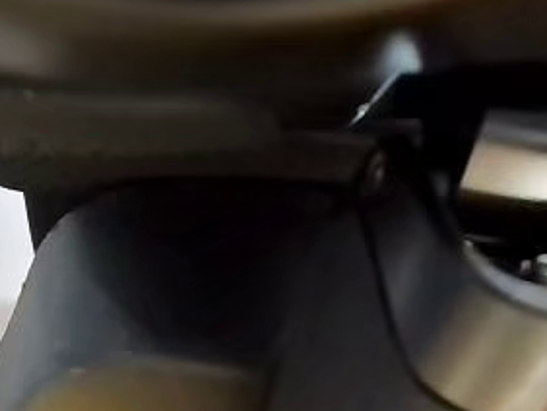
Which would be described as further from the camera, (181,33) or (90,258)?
(90,258)

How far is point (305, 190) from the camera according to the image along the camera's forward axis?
75mm

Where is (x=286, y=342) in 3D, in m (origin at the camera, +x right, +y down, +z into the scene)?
(0.002, 0.017, 0.070)

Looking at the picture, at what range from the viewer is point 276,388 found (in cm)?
7.1

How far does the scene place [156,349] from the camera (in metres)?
0.071

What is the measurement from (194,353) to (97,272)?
0.056ft

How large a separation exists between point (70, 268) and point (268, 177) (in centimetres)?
2.9

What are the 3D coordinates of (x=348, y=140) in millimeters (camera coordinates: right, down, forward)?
(8, -6, 65)

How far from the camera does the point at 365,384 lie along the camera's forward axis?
0.201ft

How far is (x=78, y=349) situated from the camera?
7.2 cm

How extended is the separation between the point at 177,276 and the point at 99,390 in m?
0.018

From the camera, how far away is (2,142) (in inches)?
2.45

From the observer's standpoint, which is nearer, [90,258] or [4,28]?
[4,28]

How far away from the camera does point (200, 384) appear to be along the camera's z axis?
7.2 cm

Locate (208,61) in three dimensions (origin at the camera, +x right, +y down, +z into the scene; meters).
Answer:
(-0.006, -0.013, 0.059)

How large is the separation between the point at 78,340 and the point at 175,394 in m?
0.015

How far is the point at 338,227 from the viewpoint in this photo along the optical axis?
0.067 metres

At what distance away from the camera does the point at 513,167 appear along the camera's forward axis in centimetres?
6.0

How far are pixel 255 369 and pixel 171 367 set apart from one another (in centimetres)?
1.1

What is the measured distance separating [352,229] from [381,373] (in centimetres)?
1.6
